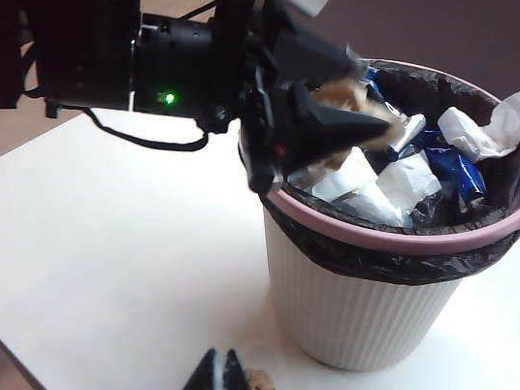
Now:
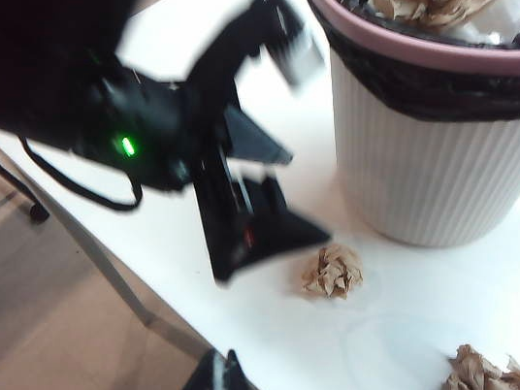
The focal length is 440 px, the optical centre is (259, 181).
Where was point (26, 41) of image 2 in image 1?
moved
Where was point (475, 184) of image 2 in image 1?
[390, 324]
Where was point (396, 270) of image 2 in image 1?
out of view
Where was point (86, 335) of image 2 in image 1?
out of view
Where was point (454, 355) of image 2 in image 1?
out of view
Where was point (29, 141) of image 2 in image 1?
moved
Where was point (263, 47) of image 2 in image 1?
moved
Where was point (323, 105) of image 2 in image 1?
[259, 217]
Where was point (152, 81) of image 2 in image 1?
moved
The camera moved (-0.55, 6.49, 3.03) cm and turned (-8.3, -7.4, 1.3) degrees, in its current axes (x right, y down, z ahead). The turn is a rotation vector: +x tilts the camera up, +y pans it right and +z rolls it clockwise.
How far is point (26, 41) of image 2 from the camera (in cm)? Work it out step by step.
In image 1: it moved, so can't triangulate
Depth ≈ 17.5 cm
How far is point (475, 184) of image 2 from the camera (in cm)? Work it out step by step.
In image 1: (390, 324)
Lens distortion: small
Corrected for the turn = (390, 324) rotated by (8.3, 7.4, -1.3) degrees = (451, 258)
Disparity in y = 258 - 184 = 74 px
Pixels from centre = 258 - 181 = 77 px
Depth = (focal length × move down - pixels from centre × move ahead) / disparity = (440 × 6.49 - 77 × 3.03) / 74 = (2855.6 - 233.31) / 74 = 2622.29 / 74 = 35.4 cm
